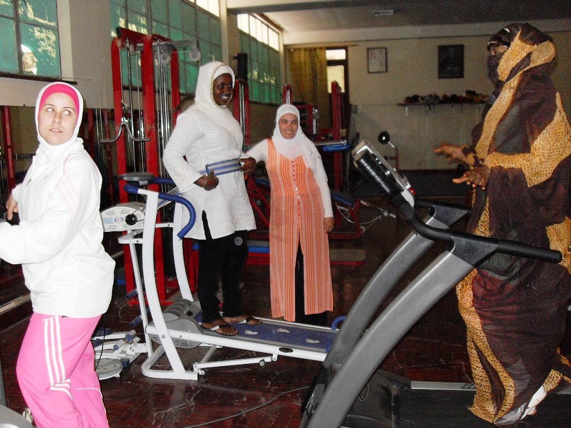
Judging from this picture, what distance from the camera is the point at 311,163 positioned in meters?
3.21

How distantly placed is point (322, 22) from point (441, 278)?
11128 millimetres

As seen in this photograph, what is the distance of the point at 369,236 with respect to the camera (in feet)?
21.4

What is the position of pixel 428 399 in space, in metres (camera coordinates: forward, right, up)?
(2.22, 0.59, -0.76)

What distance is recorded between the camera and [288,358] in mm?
3098

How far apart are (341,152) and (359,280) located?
5093 millimetres

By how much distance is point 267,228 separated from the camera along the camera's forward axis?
6211mm

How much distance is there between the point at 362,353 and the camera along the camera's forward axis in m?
1.58

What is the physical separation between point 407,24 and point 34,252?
12250 mm

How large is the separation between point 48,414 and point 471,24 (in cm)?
1289

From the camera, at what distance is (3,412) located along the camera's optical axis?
1.64 metres

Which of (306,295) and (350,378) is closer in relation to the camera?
(350,378)

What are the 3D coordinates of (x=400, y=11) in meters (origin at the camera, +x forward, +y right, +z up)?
(10.84, 2.31, 4.07)

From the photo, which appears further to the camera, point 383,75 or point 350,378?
point 383,75

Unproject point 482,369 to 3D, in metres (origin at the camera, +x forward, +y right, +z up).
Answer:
(2.07, 0.75, -0.59)

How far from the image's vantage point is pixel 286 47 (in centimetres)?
1307

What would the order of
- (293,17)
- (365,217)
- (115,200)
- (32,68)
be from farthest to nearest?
(293,17)
(365,217)
(115,200)
(32,68)

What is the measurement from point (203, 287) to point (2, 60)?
247 cm

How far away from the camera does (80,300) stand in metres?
1.75

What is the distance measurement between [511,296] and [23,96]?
3.78m

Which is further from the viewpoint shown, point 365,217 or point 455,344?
point 365,217

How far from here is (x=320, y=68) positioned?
514 inches

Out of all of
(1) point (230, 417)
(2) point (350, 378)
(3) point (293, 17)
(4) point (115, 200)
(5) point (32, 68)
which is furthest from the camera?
(3) point (293, 17)
